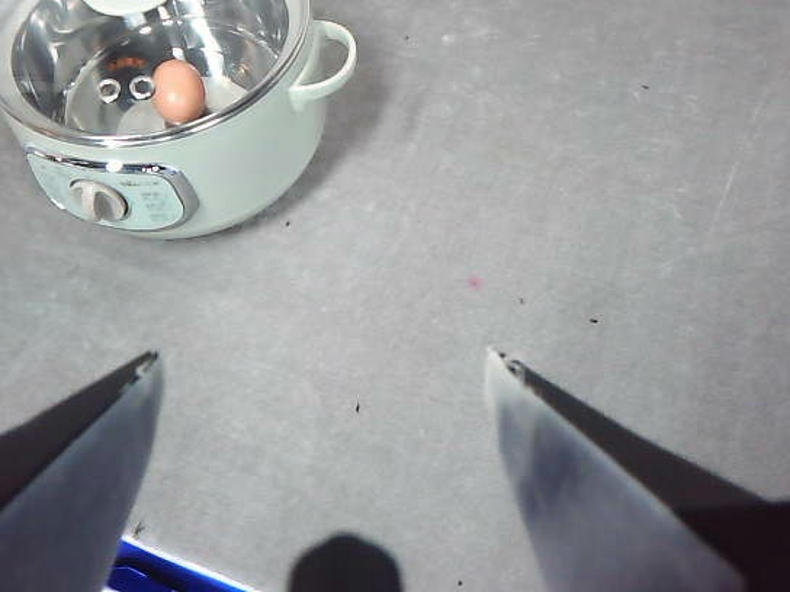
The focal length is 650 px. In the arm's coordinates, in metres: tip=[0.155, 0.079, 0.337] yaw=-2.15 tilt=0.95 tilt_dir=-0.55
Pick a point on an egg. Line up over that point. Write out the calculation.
Egg: at (182, 89)
Spot straight below the gripper: (350, 571)
Offset right in the picture: about -0.130 m
Offset up in the picture: about 0.323 m
Picture right, in the arm's axes = (cos(yaw), sin(yaw)) = (cos(-2.15), sin(-2.15)) = (-0.547, -0.837)
Picture up, in the arm's axes = (-sin(yaw), cos(yaw)) = (0.837, -0.547)
Move = offset right * picture right + offset up * picture up = -0.130 * (-0.547, -0.837) + 0.323 * (0.837, -0.547) = (0.341, -0.068) m
New position = tip + move = (0.155, 0.079) + (0.341, -0.068) = (0.496, 0.011) m
Length of the move = sqrt(0.341^2 + (-0.068)^2) = 0.348 m
Lined up before the move (within 0.02 m)? 0.348 >= 0.02, so no
